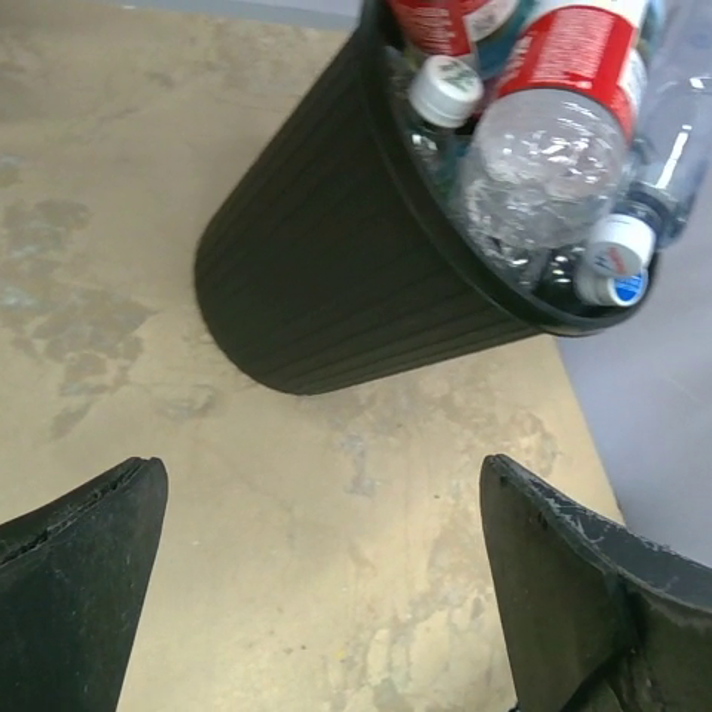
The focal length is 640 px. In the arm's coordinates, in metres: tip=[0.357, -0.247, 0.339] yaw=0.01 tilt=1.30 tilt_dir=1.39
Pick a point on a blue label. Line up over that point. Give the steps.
Blue label: pixel (629, 288)
Where the gripper would land: (33, 567)
Error right in the image ≈ 0.223 m
Error up in the image ≈ 0.140 m
Image right, in the arm's axes = (cos(yaw), sin(yaw)) = (cos(0.01), sin(0.01)) = (1.000, 0.010)
Image up, in the arm's axes = (-sin(yaw), cos(yaw)) = (-0.010, 1.000)
Move = error right × image right + error up × image up = 0.223 × (1.000, 0.010) + 0.140 × (-0.010, 1.000) = (0.222, 0.142) m
New position = tip + move = (0.357, -0.247) + (0.222, 0.142) = (0.579, -0.105) m
Distance to move = √(0.222² + 0.142²) = 0.264 m
Already lined up (within 0.02 m)? 0.264 ≥ 0.02, so no
